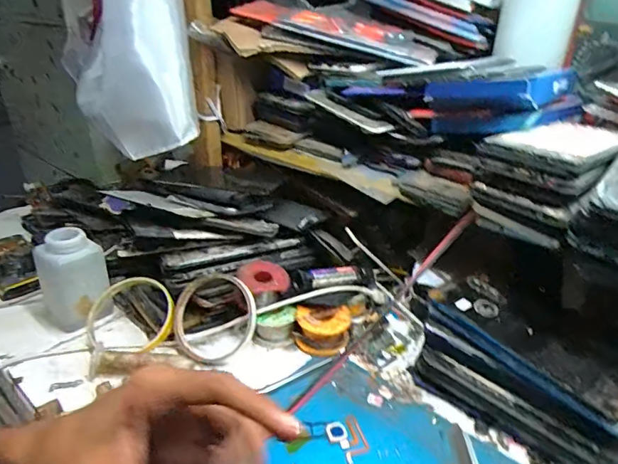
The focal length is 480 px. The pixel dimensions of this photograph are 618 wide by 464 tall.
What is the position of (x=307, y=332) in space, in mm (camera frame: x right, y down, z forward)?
(-1, 99, 469)

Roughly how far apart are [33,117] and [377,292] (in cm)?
96.8

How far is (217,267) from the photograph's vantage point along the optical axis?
517mm

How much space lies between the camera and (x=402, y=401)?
16.36 inches

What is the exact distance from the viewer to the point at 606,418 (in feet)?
1.01

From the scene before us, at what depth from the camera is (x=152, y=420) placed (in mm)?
229

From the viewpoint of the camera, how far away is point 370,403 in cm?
41.3

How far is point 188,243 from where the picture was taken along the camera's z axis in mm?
536

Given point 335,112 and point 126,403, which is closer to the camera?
point 126,403

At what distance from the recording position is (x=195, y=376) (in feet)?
0.73

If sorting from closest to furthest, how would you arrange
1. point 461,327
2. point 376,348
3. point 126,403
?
point 126,403
point 461,327
point 376,348

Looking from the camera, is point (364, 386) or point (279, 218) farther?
point (279, 218)

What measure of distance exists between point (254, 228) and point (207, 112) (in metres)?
0.19

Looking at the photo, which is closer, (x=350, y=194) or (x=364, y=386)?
(x=364, y=386)

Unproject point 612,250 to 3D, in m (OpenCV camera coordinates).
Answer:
(0.204, 0.012, 0.320)

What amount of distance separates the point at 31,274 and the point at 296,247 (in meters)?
0.33

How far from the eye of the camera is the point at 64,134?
3.541 ft

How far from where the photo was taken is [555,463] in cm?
35.6

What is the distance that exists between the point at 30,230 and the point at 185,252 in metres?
0.30

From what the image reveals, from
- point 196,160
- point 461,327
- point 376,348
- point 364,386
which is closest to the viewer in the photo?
point 461,327

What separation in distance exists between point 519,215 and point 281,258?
26.9 centimetres

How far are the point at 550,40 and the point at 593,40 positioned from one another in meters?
0.05

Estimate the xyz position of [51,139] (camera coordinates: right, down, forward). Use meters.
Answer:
(-0.602, -0.217, 1.113)
